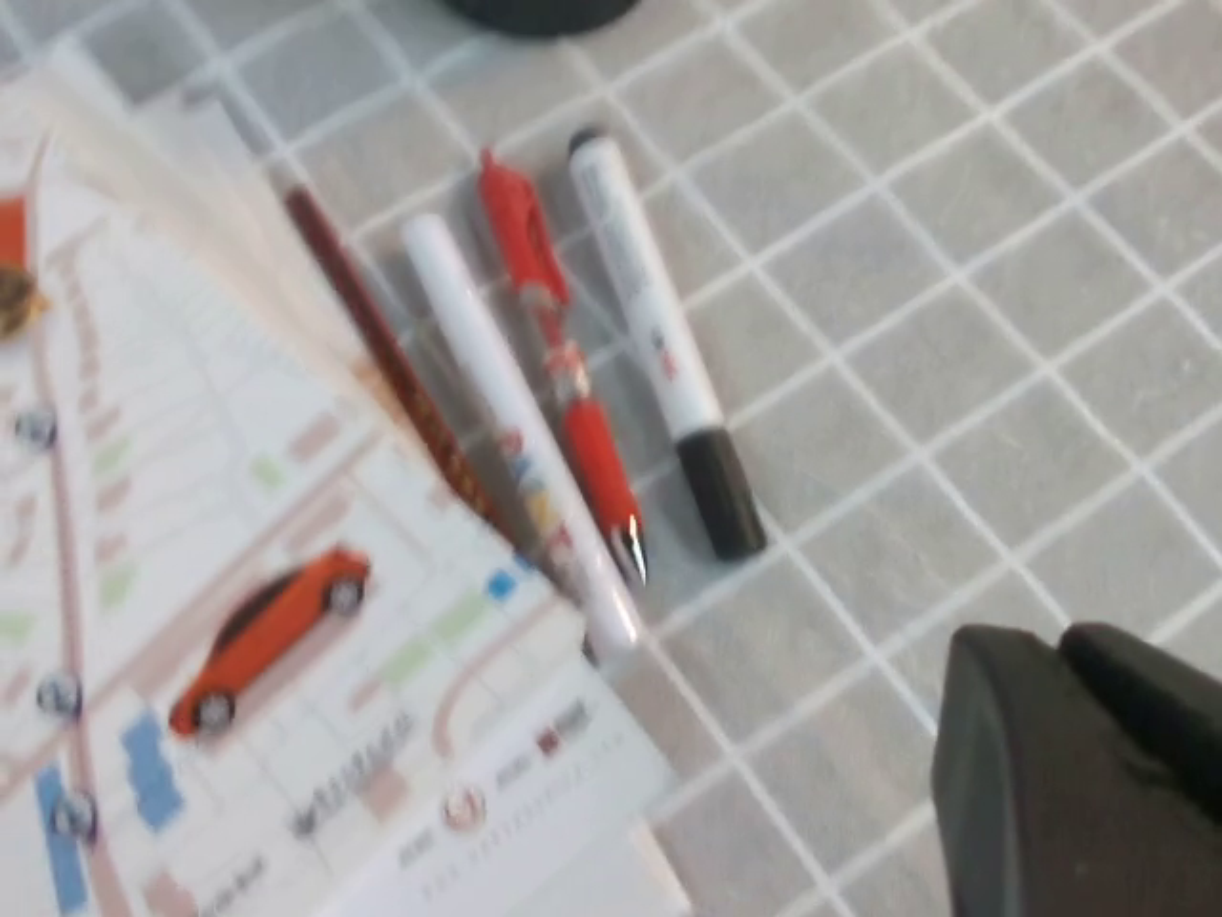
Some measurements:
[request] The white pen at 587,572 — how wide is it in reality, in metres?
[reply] 0.014 metres.
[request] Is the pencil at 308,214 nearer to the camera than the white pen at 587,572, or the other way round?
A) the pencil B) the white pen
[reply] B)
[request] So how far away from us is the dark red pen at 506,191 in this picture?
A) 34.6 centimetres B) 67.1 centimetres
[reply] A)
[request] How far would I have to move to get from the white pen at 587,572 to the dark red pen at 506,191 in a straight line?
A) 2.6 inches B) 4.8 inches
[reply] B)
